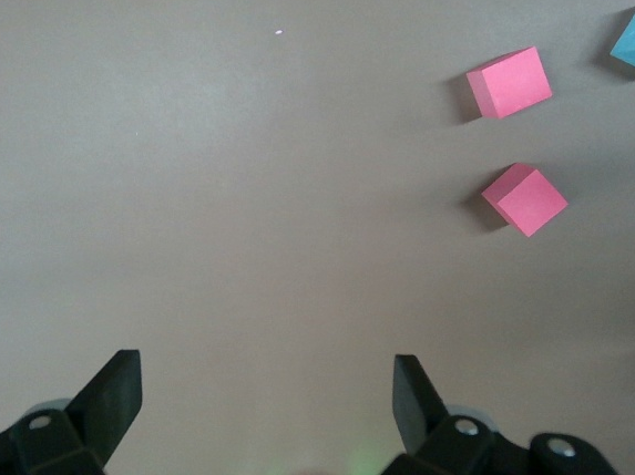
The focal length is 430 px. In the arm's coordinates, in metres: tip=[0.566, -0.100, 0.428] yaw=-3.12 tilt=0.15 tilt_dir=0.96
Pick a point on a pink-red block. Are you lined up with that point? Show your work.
Pink-red block: at (521, 195)
Spot straight below the gripper: (316, 192)
Gap right in the image ≈ 0.245 m
Gap up in the image ≈ 0.006 m
Image right, in the arm's axes = (cos(yaw), sin(yaw)) = (cos(-3.12), sin(-3.12)) = (-1.000, -0.022)
Image up, in the arm's axes = (-sin(yaw), cos(yaw)) = (0.022, -1.000)
Move = gap right × image right + gap up × image up = 0.245 × (-1.000, -0.022) + 0.006 × (0.022, -1.000) = (-0.245, -0.011) m
New position = tip + move = (0.566, -0.100) + (-0.245, -0.011) = (0.321, -0.111) m
Length of the move = √((-0.245)² + (-0.011)²) = 0.245 m
Lined up (within 0.02 m)? 0.245 ≥ 0.02, so no
